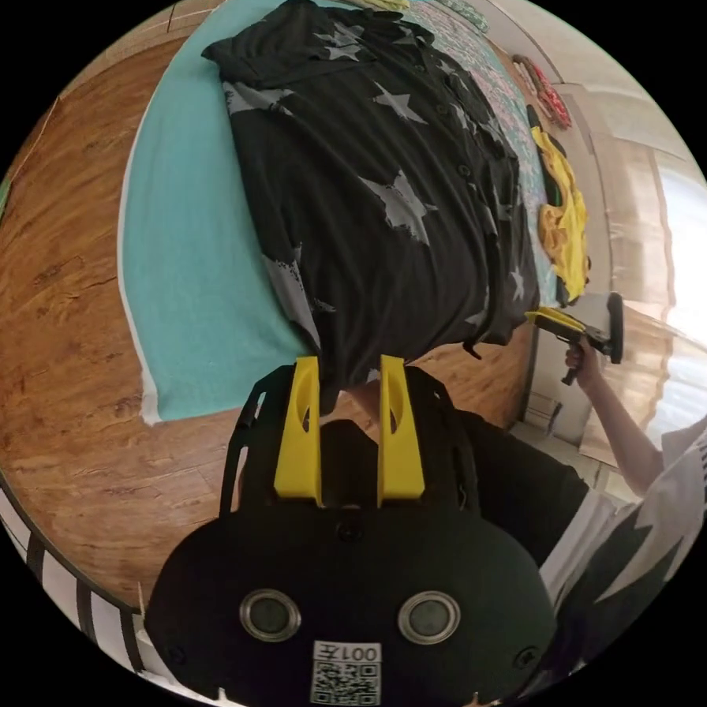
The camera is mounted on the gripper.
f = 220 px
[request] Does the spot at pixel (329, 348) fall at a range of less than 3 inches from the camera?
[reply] No
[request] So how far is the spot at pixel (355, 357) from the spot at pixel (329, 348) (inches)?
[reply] 1.1 inches
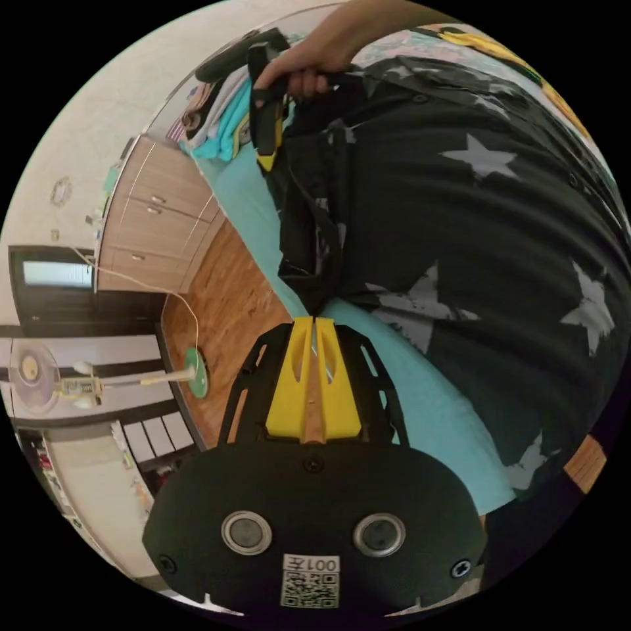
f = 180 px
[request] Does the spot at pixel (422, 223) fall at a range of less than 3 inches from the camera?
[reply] No
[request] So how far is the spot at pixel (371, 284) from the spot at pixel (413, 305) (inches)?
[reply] 1.7 inches
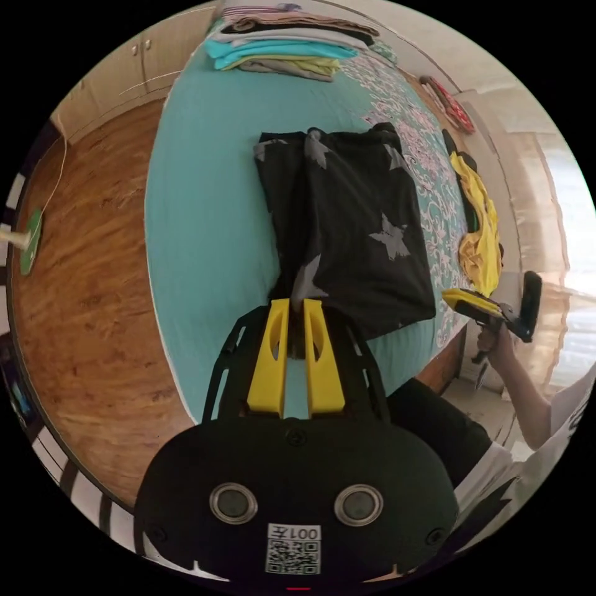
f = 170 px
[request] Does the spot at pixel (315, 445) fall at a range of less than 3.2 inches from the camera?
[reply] Yes
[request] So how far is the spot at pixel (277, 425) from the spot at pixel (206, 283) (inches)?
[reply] 4.6 inches
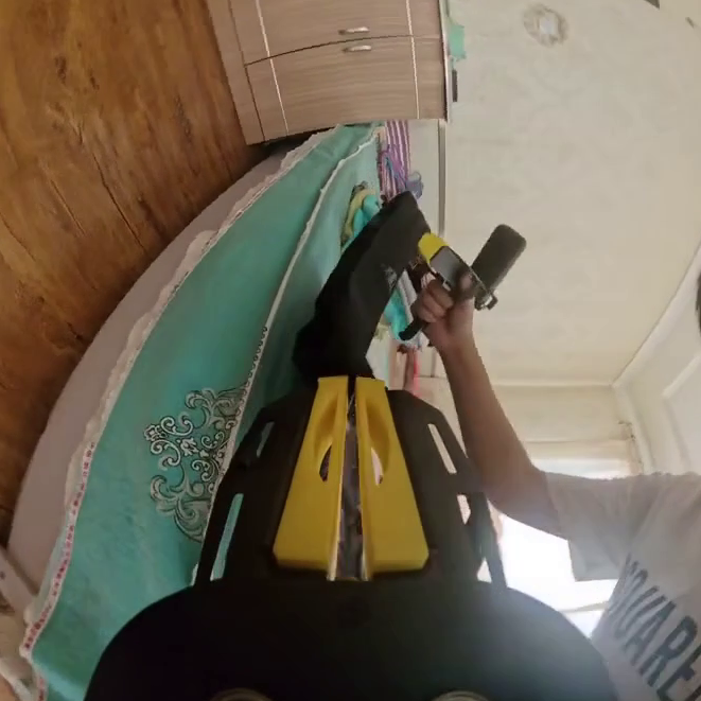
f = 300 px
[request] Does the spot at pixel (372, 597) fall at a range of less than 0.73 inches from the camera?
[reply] No
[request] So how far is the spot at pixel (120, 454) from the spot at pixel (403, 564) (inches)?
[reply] 10.6 inches
